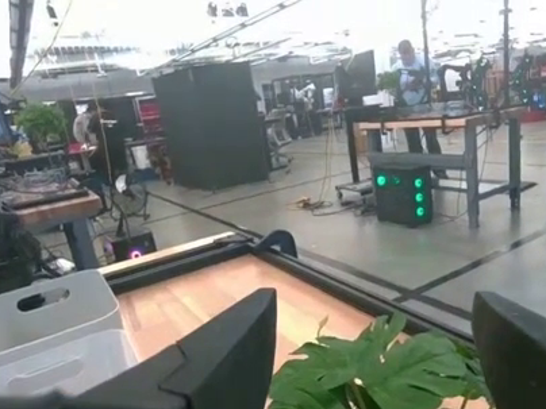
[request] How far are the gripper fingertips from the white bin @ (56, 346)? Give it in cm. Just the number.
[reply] 39.0
